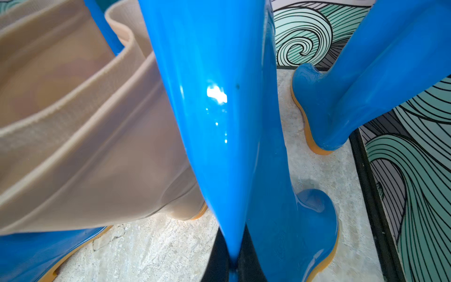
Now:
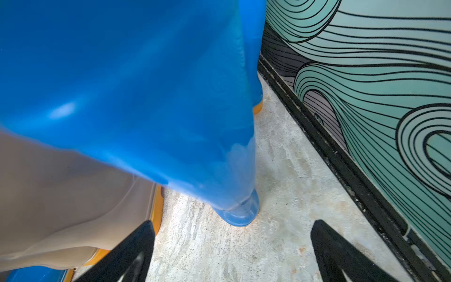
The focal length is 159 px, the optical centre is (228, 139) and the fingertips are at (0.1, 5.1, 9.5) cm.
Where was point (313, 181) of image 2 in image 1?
[356, 255]
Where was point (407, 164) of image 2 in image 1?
out of view
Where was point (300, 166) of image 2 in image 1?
[349, 233]
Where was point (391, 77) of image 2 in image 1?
out of view
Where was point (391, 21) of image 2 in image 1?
out of view
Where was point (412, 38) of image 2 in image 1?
out of view
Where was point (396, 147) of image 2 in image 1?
out of view
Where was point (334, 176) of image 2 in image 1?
[379, 263]
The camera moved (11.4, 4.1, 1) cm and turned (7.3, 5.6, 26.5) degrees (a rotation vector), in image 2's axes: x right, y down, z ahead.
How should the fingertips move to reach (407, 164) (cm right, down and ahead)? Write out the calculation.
Same point in image 1: out of view, so can't triangulate
Depth ≈ 21.4 cm
Right of the camera ≈ 24.2 cm
Down from the camera ≈ 3.2 cm
From the fingertips = (right, down, depth) − fingertips = (24.2, 3.2, 21.4) − (0.1, 5.1, 9.5) = (24.1, -1.9, 11.9) cm
If I closed now, would that point be between the fingertips? no
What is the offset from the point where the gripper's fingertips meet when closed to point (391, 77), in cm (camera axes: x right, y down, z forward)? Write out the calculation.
Same point in image 1: out of view, so can't triangulate
Depth ≈ 19.5 cm
Right of the camera ≈ 20.2 cm
Down from the camera ≈ -7.2 cm
From the fingertips = (right, down, depth) − fingertips = (20.2, -7.2, 19.5) − (0.1, 5.1, 9.5) = (20.1, -12.3, 10.0) cm
If I closed now, would that point be between the fingertips? no
